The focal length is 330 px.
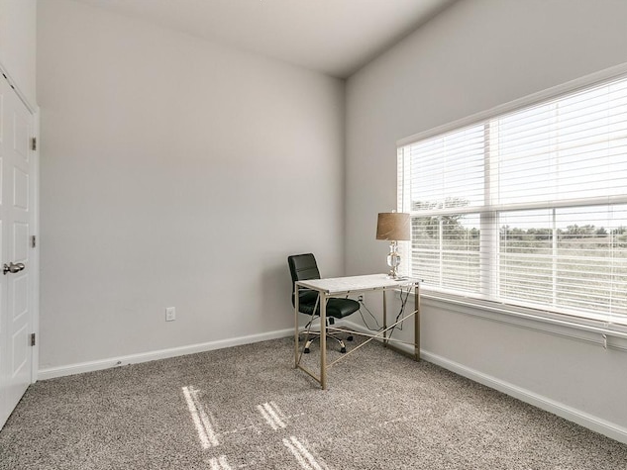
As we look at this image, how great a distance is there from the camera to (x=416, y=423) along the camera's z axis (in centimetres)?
194

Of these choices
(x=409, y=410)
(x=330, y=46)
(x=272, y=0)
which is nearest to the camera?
(x=409, y=410)

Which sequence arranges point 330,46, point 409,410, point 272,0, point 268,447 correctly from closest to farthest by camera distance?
point 268,447
point 409,410
point 272,0
point 330,46

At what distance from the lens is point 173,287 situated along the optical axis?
3.01 m

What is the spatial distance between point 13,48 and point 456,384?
374 centimetres

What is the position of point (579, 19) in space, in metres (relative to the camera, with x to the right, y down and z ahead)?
(1.57, -1.27, 1.91)

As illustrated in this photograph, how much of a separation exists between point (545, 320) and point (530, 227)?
2.01 ft

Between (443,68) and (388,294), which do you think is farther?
(388,294)

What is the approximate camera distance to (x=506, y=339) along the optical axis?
7.55 ft

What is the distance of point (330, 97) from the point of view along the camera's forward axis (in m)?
3.91

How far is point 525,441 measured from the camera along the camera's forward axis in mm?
1771

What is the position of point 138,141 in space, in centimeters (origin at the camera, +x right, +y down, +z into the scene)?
(-153, -81, 285)

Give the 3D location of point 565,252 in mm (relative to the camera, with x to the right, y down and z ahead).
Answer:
(1568, 111, 2023)

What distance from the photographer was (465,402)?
7.16 ft

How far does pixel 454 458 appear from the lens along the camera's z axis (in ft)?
5.37

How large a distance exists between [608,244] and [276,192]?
2.73 m

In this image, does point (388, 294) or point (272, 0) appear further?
point (388, 294)

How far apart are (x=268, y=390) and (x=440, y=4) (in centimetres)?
332

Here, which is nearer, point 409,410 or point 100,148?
point 409,410

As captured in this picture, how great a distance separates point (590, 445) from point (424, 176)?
2150 millimetres

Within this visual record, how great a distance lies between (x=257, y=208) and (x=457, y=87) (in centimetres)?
213

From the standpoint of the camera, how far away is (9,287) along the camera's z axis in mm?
2003

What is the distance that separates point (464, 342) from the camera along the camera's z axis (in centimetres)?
259
